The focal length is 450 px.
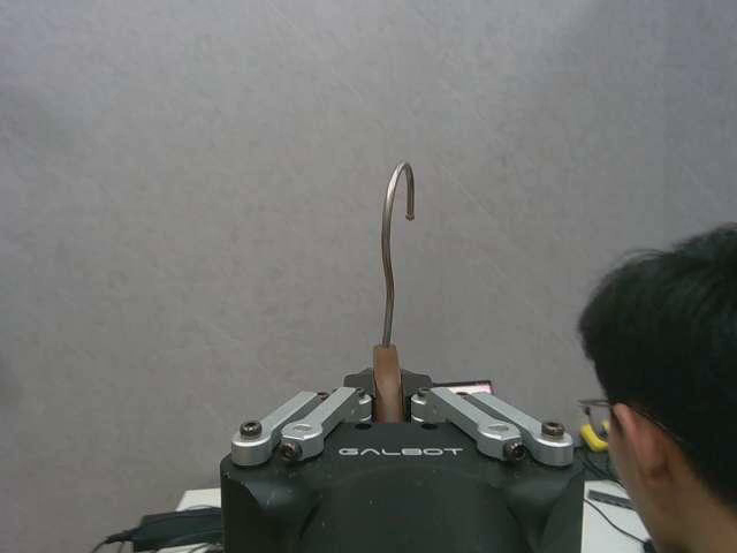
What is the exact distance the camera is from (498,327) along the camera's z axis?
3.777 ft

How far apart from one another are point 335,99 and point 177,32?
38.5cm

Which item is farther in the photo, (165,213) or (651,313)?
(165,213)

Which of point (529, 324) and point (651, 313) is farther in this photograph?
point (529, 324)

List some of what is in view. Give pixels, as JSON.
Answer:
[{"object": "metal hook", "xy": [387, 232]}]

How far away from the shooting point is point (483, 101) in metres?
1.13

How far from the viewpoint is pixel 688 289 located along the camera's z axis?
0.28 meters

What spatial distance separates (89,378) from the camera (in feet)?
3.33

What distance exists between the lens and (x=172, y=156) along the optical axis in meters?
1.03

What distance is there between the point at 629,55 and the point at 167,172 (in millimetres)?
1207

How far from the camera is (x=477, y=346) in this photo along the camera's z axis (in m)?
1.15

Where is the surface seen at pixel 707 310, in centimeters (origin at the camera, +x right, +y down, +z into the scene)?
(20.9, 1.9, 27.3)

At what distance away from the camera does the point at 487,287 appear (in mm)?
1144

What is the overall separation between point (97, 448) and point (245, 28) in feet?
3.37

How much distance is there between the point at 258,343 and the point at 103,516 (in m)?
0.53

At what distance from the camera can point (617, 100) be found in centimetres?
118.0

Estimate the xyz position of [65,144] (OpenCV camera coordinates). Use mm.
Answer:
(-667, -302, 998)

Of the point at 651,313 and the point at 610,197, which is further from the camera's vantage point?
the point at 610,197
